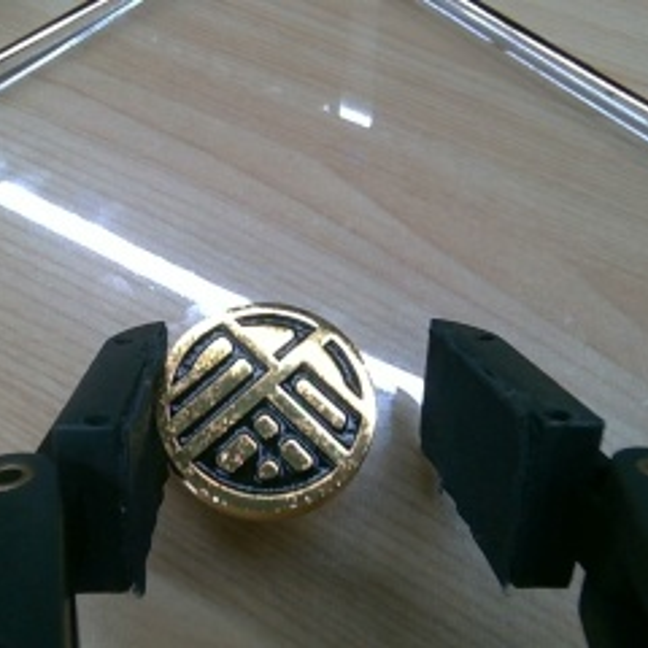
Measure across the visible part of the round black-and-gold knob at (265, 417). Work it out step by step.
Physical size ≈ 3.1 cm
Edge pixels: (265, 306), (265, 517)
Size in pixels = 517 - 306 = 211 px
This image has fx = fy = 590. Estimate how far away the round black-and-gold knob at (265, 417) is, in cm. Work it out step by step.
Depth = focal length × physical size / size in pixels = 590 × 3.1 / 211 = 8.7 cm
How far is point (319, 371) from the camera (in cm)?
8.8
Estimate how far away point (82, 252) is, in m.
0.134
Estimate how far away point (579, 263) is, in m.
0.131
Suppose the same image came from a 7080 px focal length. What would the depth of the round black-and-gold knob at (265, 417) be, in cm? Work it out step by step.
Depth = focal length × physical size / size in pixels = 7080 × 3.1 / 211 = 104.0 cm
